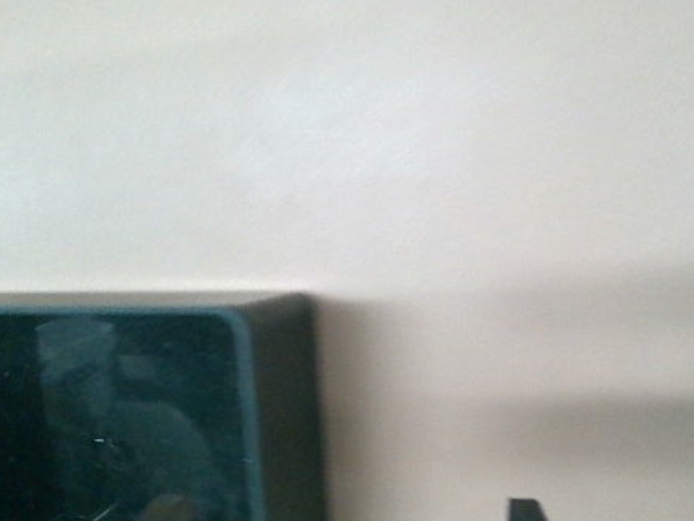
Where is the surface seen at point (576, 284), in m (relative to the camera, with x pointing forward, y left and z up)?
(0.312, -0.118, -0.012)

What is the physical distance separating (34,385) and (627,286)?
386 mm

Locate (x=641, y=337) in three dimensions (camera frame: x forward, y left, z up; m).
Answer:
(0.303, -0.150, -0.039)

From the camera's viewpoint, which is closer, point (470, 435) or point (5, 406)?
point (470, 435)

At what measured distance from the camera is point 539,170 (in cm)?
31.3

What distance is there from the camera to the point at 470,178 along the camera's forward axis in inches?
12.82

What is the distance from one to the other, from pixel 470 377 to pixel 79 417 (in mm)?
267

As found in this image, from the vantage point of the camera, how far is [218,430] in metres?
0.39

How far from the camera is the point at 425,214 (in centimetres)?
33.5

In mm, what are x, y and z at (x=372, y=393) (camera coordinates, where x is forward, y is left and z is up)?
(355, -15, -77)

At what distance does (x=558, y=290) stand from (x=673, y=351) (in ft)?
0.21

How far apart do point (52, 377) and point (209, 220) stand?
0.535 ft

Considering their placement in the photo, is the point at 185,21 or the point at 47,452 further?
the point at 47,452

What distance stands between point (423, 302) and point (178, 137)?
0.18 metres

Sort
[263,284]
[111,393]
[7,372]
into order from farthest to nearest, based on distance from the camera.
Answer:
[7,372] → [111,393] → [263,284]

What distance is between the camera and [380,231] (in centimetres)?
34.4

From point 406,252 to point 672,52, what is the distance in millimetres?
163

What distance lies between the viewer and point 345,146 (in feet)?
1.14

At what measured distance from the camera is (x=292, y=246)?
0.36 m

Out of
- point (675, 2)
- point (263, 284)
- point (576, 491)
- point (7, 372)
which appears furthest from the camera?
point (7, 372)

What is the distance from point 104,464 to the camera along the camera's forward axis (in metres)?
0.42

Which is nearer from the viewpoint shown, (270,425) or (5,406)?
(270,425)

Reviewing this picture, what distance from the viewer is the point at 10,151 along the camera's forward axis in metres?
0.43
